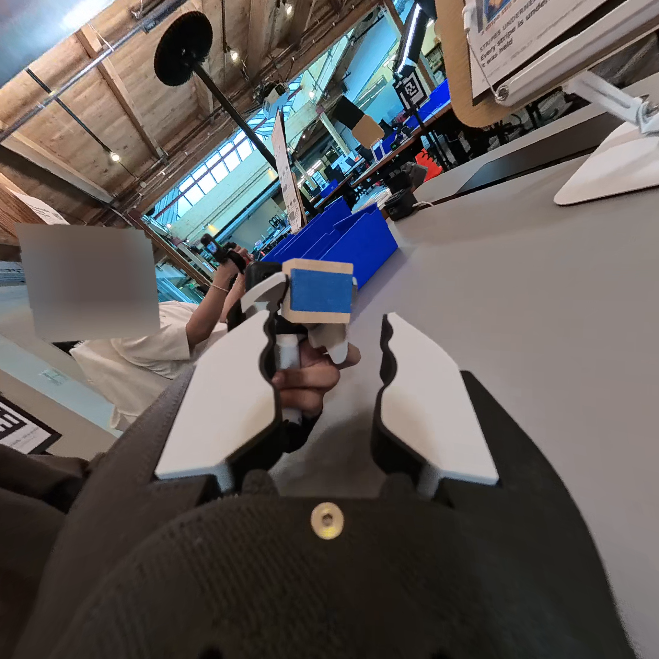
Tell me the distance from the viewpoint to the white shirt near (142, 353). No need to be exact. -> I'd say 36 inches.
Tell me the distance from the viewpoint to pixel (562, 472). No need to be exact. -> I'd say 6 inches.
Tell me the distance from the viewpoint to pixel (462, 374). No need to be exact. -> I'd say 4 inches.
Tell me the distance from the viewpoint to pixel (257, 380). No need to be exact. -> I'd say 3 inches.
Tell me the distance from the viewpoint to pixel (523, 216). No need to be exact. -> I'd say 14 inches.
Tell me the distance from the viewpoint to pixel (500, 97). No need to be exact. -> I'd say 10 inches.
